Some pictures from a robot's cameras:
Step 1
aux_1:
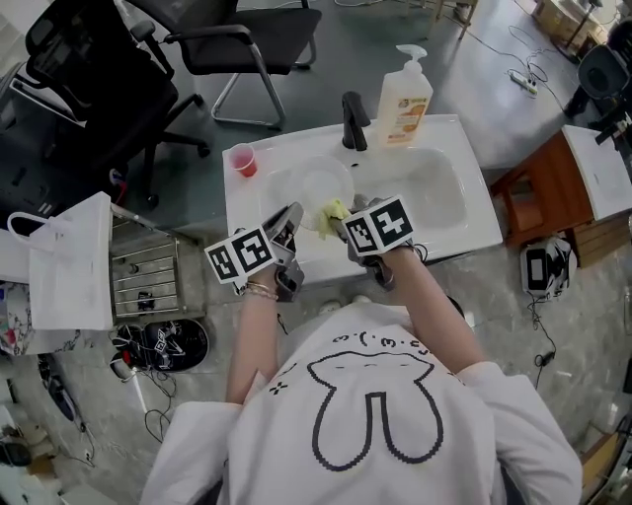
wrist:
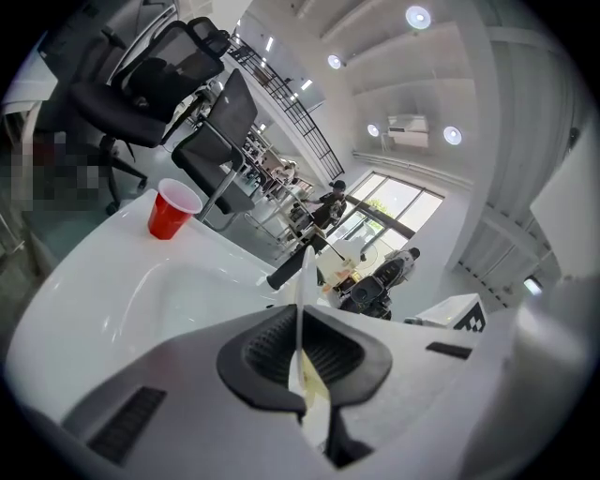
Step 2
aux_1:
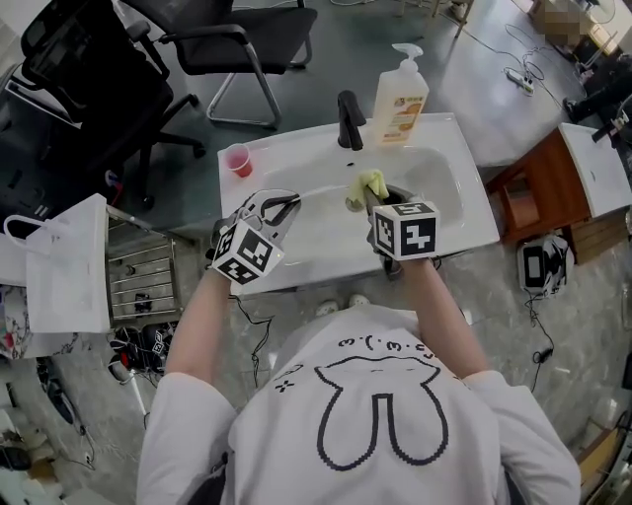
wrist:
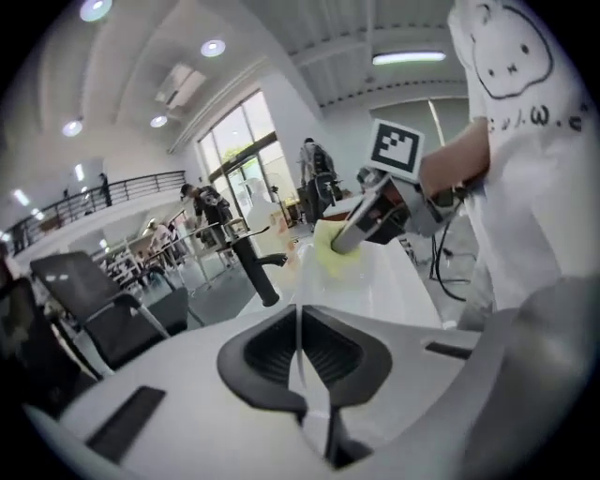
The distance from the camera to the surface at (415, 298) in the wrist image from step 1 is 8.2 ft.
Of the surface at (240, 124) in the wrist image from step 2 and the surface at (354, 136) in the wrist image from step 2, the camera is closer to the surface at (354, 136) in the wrist image from step 2.
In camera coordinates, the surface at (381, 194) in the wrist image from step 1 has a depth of 16.1 ft.
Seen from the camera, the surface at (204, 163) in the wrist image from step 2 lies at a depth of 15.7 ft.
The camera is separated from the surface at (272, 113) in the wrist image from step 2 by 10.1 ft.
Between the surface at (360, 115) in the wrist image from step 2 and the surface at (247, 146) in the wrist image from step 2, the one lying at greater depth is the surface at (247, 146) in the wrist image from step 2.
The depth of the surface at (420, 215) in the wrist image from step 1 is 11.6 ft.
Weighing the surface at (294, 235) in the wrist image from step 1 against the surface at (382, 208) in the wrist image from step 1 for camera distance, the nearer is the surface at (294, 235) in the wrist image from step 1.
